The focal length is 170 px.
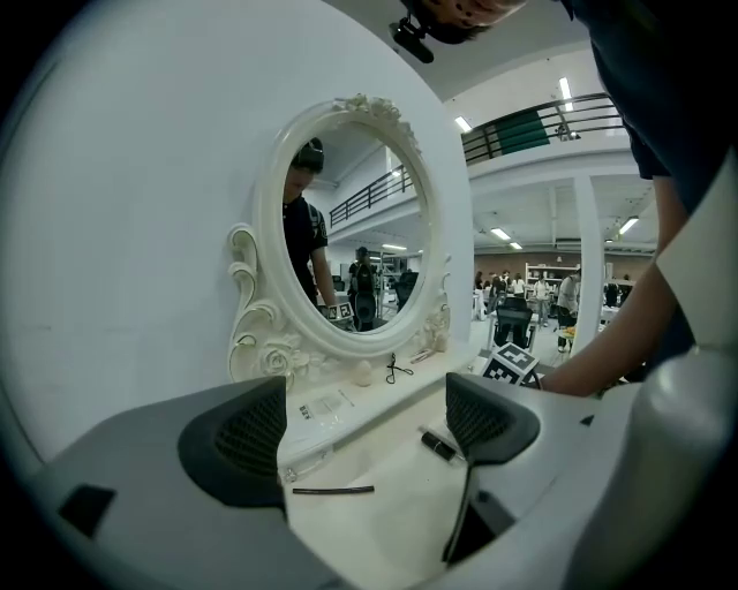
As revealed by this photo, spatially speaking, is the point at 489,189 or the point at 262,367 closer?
the point at 262,367

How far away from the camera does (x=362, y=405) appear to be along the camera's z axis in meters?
0.305

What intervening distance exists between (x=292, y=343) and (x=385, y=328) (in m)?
0.250

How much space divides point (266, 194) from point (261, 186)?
0.065 ft

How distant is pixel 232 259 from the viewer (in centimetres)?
25.9

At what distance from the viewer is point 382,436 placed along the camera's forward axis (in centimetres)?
31.4

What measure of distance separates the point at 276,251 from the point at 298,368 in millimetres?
226

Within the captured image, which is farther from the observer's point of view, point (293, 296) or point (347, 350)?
point (347, 350)

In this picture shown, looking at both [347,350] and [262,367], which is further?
[347,350]

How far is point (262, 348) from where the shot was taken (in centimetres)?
27.4

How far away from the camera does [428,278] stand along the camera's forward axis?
0.551 meters

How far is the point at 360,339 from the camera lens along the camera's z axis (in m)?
0.389

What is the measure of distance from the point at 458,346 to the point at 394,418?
361 millimetres

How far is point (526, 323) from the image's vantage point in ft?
6.596

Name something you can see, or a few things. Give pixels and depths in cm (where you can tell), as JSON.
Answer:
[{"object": "thin dark pencil", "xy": [332, 491]}, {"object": "short black tube", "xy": [437, 446], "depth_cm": 26.3}, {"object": "white dressing table", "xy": [375, 531]}, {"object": "eyelash curler", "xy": [393, 368], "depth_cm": 43.2}, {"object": "ornate mirror", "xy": [352, 232]}]

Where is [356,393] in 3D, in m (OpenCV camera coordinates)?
(-0.024, 0.218, 0.342)

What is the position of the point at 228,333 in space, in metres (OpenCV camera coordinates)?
(-0.257, 0.077, 0.268)

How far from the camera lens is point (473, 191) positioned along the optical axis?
2.677m
